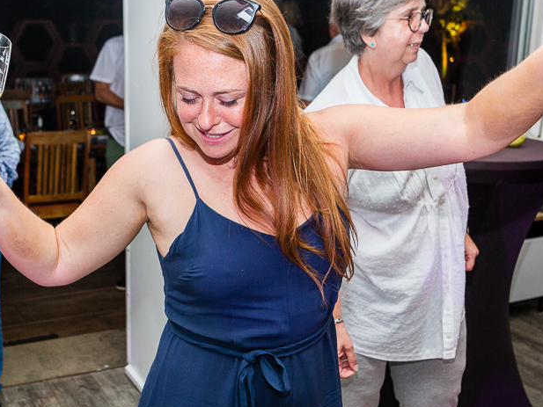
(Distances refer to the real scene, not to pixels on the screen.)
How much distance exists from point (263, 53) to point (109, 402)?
2.20 m

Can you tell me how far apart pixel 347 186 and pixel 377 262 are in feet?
1.77

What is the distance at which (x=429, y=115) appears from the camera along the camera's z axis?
3.98 ft

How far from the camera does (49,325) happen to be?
362cm

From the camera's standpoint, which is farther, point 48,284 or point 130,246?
point 130,246

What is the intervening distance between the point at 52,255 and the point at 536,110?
77 centimetres

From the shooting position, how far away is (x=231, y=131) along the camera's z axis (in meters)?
1.10

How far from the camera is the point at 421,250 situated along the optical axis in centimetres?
183

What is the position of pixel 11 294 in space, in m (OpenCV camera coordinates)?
(-1.49, 0.52, 4.04)

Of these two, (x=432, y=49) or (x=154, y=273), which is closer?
(x=154, y=273)

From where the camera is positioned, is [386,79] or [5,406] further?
[5,406]

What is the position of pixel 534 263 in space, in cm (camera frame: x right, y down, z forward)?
(146, 33, 391)

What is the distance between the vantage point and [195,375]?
1183mm

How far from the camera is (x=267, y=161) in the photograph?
3.88 feet

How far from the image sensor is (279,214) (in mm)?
1155

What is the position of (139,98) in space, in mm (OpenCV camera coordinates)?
(-511, -409, 2709)

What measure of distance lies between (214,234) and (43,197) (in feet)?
11.4

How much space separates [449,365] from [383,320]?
262mm

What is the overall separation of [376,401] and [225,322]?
0.97 m

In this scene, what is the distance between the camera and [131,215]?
117 centimetres

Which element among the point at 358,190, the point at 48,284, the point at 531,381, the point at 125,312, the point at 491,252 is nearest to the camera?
the point at 48,284

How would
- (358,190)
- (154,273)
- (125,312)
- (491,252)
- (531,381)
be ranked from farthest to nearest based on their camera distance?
(125,312)
(531,381)
(154,273)
(491,252)
(358,190)

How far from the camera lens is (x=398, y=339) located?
185 cm
